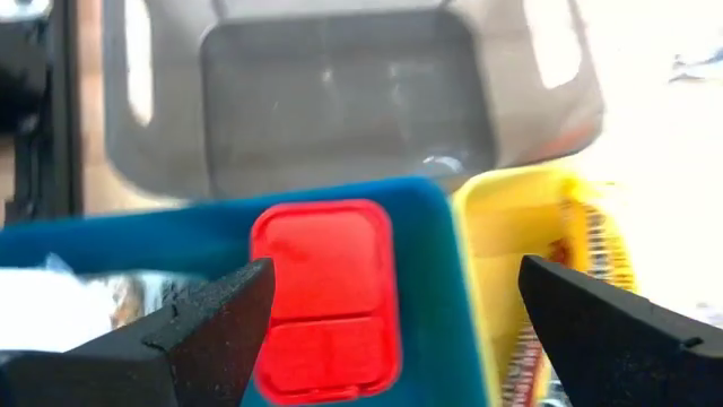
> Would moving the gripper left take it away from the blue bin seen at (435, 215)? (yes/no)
Yes.
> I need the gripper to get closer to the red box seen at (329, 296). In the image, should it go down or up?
down
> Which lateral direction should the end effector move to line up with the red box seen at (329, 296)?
left
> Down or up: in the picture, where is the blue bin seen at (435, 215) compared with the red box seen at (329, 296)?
up
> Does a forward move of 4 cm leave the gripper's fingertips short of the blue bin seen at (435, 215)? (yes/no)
Yes.
